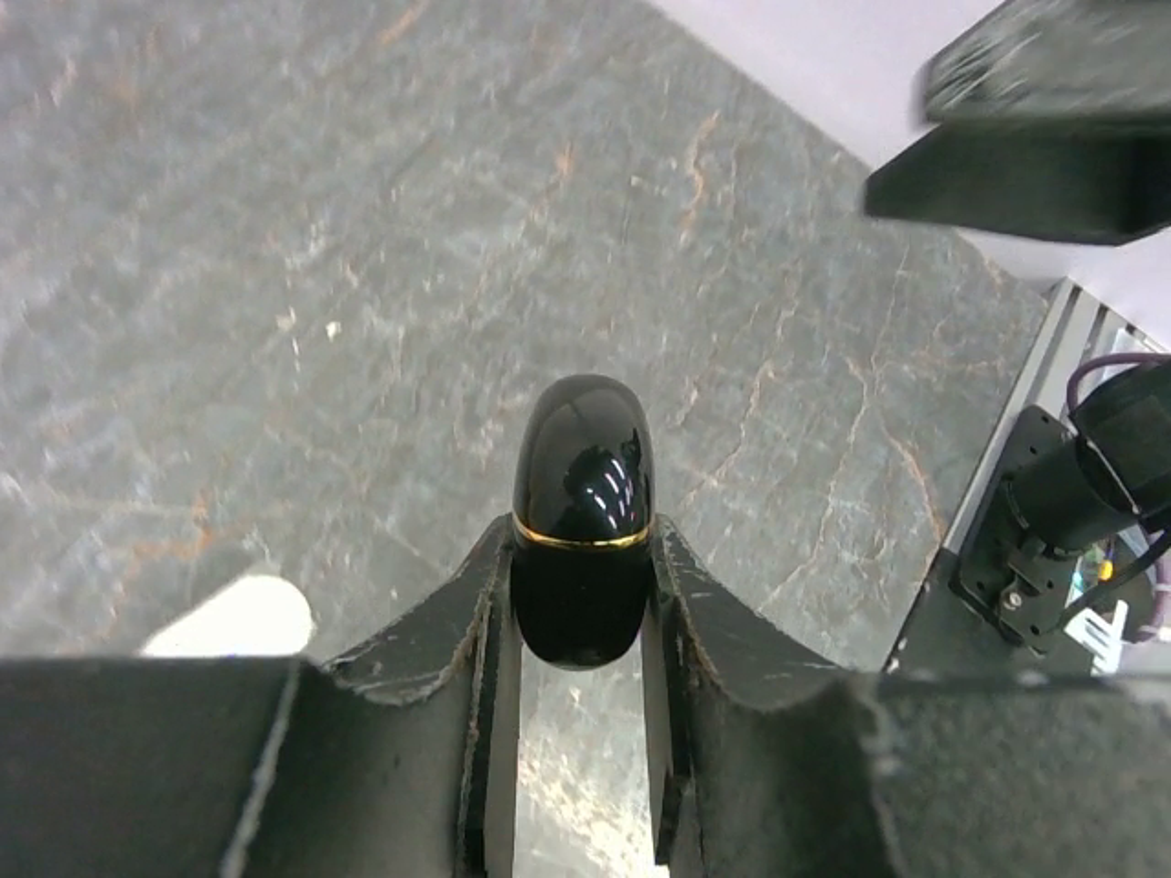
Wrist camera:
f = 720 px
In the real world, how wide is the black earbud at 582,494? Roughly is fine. Around 1 inch
